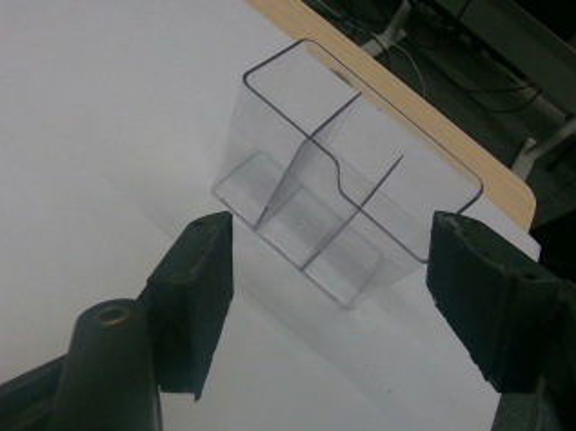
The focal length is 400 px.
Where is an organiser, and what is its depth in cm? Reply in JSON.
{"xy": [300, 160], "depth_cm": 20.3}
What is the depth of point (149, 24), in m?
0.325
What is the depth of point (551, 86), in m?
1.334
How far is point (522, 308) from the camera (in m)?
0.068
